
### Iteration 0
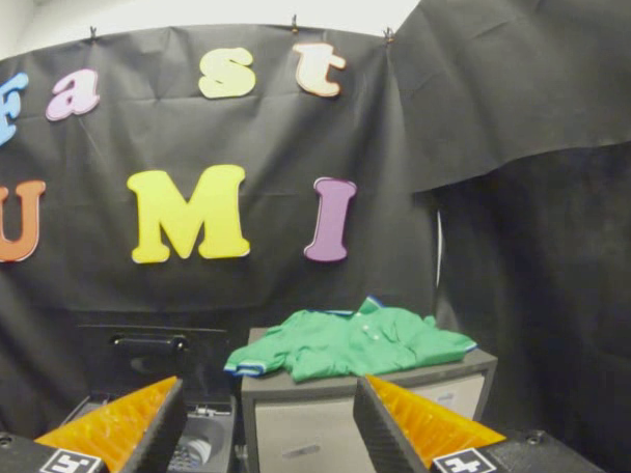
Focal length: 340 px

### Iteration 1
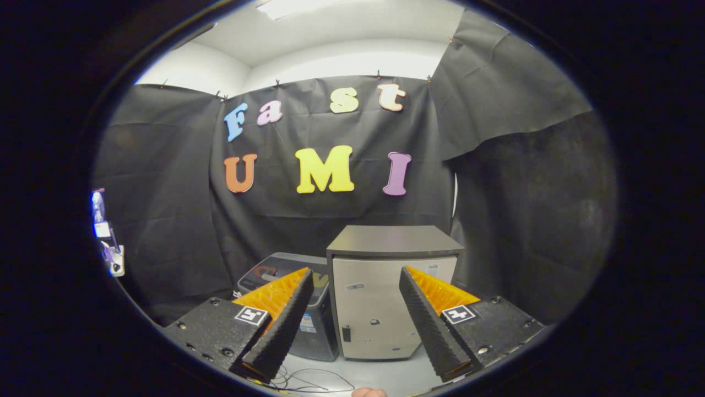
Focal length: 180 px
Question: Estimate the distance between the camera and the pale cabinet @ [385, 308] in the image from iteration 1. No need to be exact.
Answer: Approximately 443 mm

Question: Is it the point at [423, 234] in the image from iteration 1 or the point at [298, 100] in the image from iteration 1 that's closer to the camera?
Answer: The point at [423, 234] in the image from iteration 1

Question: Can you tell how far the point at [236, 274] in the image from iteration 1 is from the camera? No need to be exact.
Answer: Approximately 1118 mm

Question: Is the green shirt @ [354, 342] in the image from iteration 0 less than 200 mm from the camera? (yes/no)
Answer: No

